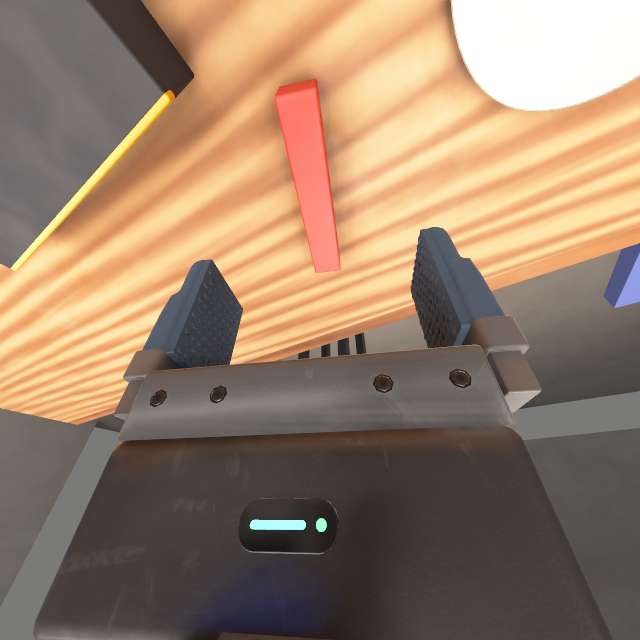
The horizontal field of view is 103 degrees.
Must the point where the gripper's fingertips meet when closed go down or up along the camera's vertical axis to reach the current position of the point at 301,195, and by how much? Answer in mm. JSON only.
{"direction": "up", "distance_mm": 80}

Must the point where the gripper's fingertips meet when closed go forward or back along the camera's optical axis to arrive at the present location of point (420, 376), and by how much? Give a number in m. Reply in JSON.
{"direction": "back", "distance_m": 0.068}

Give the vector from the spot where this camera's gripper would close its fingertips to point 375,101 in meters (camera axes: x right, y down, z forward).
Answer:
(0.041, -0.135, 0.054)

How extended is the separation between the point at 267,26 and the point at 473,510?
24.8 centimetres

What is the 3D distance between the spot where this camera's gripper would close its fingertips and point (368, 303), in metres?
0.24

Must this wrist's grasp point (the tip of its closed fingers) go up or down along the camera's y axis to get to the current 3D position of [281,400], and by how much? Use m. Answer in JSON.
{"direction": "down", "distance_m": 0.043}

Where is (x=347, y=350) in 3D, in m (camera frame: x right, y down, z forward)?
(0.076, 0.084, 0.698)

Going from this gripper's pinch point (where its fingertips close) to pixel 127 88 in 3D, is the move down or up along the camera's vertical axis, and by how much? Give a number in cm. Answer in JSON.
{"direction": "up", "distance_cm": 10.2}

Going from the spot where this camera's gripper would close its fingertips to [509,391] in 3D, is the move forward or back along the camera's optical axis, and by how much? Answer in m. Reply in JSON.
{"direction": "back", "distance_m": 0.066}

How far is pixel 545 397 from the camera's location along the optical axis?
9.435 ft

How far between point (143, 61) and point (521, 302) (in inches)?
79.68

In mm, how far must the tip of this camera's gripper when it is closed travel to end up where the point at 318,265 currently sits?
142

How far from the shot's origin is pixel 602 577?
10.893 ft

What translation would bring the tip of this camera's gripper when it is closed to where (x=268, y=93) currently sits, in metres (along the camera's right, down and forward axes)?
(-0.035, -0.138, 0.051)

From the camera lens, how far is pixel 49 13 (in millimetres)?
117

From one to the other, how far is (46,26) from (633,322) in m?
2.86

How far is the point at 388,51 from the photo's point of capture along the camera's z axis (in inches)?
6.46

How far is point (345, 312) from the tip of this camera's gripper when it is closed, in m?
0.25

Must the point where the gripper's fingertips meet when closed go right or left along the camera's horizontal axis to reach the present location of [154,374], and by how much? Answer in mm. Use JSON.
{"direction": "left", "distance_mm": 48}

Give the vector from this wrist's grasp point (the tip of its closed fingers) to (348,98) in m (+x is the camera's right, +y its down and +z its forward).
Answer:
(0.022, -0.136, 0.053)
